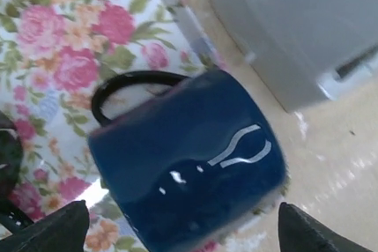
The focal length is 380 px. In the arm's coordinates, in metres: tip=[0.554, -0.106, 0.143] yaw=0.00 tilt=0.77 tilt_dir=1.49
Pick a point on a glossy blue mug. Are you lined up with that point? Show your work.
Glossy blue mug: at (190, 165)
Going straight down, the gripper lands at: (180, 193)
Gap right in the image ≈ 0.004 m
Gap up in the image ≈ 0.013 m
Image right, in the arm's axes = (cos(yaw), sin(yaw)) = (cos(0.00), sin(0.00)) = (1.000, 0.000)
Image up, in the arm's axes = (-sin(yaw), cos(yaw)) = (0.000, 1.000)
Move = gap right × image right + gap up × image up = 0.004 × (1.000, 0.000) + 0.013 × (0.000, 1.000) = (0.004, 0.013) m
Target = tip + move = (0.554, -0.106) + (0.004, 0.013) = (0.558, -0.093) m
Length of the move = √(0.004² + 0.013²) = 0.014 m
Lined up (within 0.02 m)? 0.014 < 0.02, so yes
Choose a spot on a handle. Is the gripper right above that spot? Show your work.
Handle: at (118, 90)
Going straight down, the gripper lands at: (180, 193)
Gap right in the image ≈ -0.040 m
Gap up in the image ≈ 0.055 m
Image right, in the arm's axes = (cos(yaw), sin(yaw)) = (cos(0.00), sin(0.00)) = (1.000, 0.000)
Image up, in the arm's axes = (-sin(yaw), cos(yaw)) = (0.000, 1.000)
Move = gap right × image right + gap up × image up = -0.040 × (1.000, 0.000) + 0.055 × (0.000, 1.000) = (-0.040, 0.055) m
Target = tip + move = (0.554, -0.106) + (-0.040, 0.055) = (0.514, -0.051) m
Length of the move = √((-0.040)² + 0.055²) = 0.068 m
Lined up (within 0.02 m)? 0.068 ≥ 0.02, so no
